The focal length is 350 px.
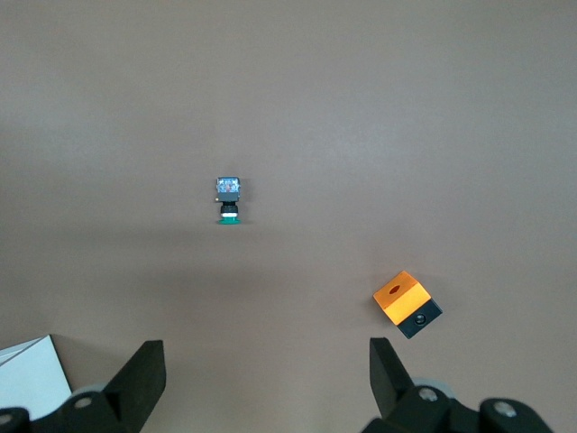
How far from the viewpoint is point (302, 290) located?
62.3 centimetres

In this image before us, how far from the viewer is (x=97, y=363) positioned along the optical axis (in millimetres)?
641

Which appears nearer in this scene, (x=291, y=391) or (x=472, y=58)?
(x=472, y=58)

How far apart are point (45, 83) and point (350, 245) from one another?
23.19 inches

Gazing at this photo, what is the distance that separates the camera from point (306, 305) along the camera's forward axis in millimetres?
626

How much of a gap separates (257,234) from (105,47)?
40.5cm

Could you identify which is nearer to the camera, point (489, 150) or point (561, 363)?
point (489, 150)

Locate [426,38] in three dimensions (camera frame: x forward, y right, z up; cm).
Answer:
(57.2, 22.5, 29.7)

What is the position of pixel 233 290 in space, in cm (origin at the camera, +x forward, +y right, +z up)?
(62.4, -10.1, -13.0)

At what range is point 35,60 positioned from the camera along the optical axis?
0.581 meters

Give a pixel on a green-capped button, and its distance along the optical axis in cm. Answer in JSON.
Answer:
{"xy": [228, 200], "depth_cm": 57.7}

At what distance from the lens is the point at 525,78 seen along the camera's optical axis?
0.579m

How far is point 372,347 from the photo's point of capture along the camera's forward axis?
149 millimetres

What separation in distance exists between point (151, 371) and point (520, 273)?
670 mm

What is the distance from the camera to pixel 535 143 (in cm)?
59.1

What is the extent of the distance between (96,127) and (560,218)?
0.821 meters

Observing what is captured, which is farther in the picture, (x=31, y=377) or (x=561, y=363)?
(x=561, y=363)

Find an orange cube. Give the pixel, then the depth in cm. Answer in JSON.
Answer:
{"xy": [407, 302], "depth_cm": 54.8}

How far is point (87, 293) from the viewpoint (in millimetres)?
626
